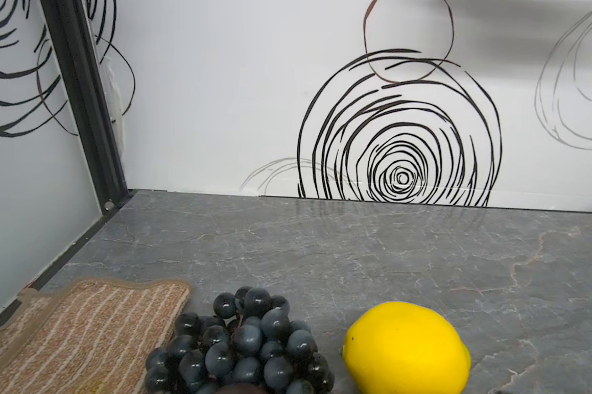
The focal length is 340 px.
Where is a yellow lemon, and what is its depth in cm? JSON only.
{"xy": [406, 354], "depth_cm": 21.7}
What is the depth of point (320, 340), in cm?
28.8
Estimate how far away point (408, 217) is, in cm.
46.8
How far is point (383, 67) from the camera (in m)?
0.475
